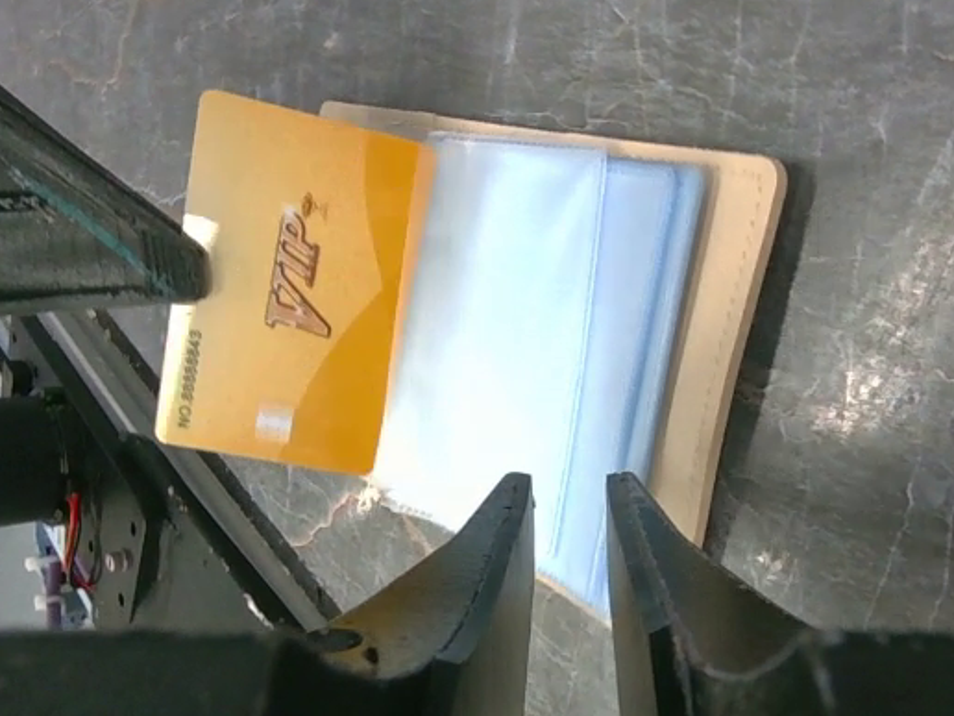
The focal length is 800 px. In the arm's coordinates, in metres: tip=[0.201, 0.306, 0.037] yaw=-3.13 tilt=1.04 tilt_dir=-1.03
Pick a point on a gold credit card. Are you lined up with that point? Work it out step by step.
Gold credit card: pixel (305, 208)
Going straight down, the gripper lands at: (663, 472)
Offset right in the picture ≈ -0.075 m
Offset up in the picture ≈ 0.060 m
Picture right, in the arm's axes = (cos(yaw), sin(yaw)) = (cos(-3.13), sin(-3.13)) = (-1.000, -0.012)
Picture up, in the arm's axes = (-sin(yaw), cos(yaw)) = (0.012, -1.000)
Move = offset right × picture right + offset up × picture up = -0.075 × (-1.000, -0.012) + 0.060 × (0.012, -1.000) = (0.076, -0.059) m
Target = tip + move = (0.201, 0.306) + (0.076, -0.059) = (0.277, 0.247) m
Distance to move = √(0.076² + (-0.059)²) = 0.096 m
Lined up (within 0.02 m)? 0.096 ≥ 0.02, so no
